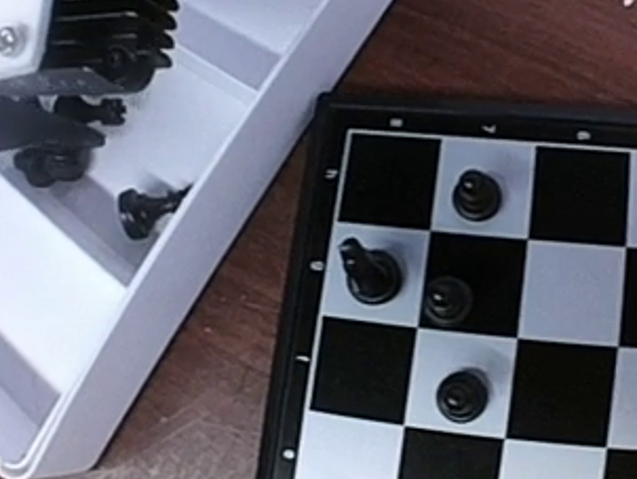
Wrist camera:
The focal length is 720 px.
I need to know which of pixel (95,326) and pixel (621,171) is farther from the camera.
Answer:
pixel (95,326)
Quick one: pixel (72,131) or pixel (53,20), which is farther out from the camera?
Answer:
pixel (72,131)
What's the depth of pixel (43,389) in this frame? [mm]
Answer:
276 mm
Given 100 mm, is pixel (292,201) nearer the camera than that? True or false?
Answer:
false
